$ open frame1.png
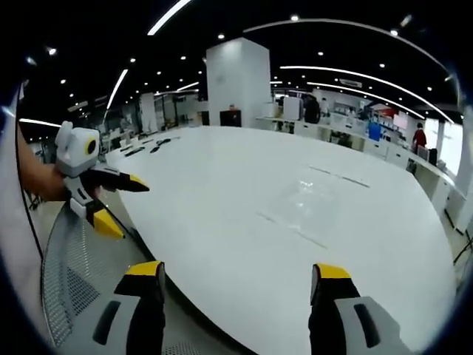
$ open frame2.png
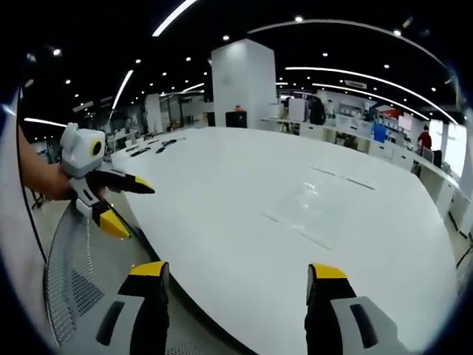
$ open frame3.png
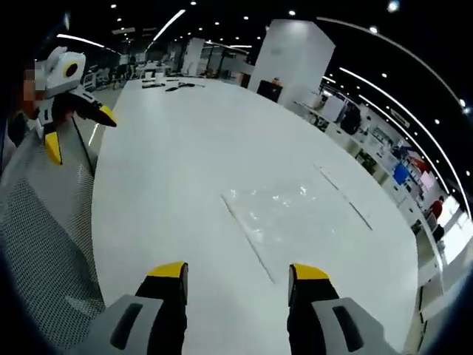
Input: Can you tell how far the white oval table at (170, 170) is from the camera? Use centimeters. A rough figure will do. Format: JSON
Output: {"result_cm": 27}
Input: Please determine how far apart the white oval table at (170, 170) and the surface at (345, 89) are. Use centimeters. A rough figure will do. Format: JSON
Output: {"result_cm": 648}
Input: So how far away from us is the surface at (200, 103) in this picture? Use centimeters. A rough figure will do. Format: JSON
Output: {"result_cm": 62}
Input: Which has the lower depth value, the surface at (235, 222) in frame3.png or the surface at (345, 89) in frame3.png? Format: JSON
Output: {"result": "surface at (235, 222) in frame3.png"}
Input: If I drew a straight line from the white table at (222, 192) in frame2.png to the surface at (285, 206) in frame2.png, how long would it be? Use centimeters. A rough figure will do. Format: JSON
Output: {"result_cm": 17}
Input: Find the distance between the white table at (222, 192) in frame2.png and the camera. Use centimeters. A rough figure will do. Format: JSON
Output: {"result_cm": 43}
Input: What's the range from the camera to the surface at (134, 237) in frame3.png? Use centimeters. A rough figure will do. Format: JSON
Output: {"result_cm": 17}
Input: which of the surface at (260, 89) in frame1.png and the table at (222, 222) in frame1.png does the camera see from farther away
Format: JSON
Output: {"result": "surface at (260, 89) in frame1.png"}
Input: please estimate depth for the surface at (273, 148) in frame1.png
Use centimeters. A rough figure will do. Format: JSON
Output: {"result_cm": 78}
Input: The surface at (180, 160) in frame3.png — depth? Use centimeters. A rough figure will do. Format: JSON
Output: {"result_cm": 30}
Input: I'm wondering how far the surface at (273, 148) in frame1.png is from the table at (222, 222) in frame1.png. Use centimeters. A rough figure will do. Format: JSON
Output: {"result_cm": 58}
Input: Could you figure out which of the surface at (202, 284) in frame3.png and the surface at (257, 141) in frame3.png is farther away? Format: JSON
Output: {"result": "surface at (257, 141) in frame3.png"}
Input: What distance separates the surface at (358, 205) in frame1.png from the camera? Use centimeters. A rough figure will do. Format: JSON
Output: {"result_cm": 34}
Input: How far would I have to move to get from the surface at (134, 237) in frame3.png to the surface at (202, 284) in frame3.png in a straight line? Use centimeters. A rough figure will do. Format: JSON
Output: {"result_cm": 11}
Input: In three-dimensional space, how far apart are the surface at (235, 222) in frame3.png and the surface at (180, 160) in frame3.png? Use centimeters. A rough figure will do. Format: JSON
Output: {"result_cm": 17}
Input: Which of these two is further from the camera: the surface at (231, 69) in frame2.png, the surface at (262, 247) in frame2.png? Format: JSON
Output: {"result": "surface at (231, 69) in frame2.png"}
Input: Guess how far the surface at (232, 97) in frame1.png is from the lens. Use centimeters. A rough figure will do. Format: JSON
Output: {"result_cm": 278}
